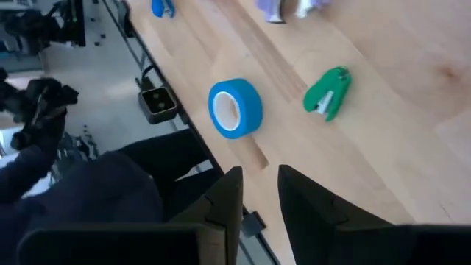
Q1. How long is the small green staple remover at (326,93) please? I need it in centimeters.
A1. 3.7 centimeters.

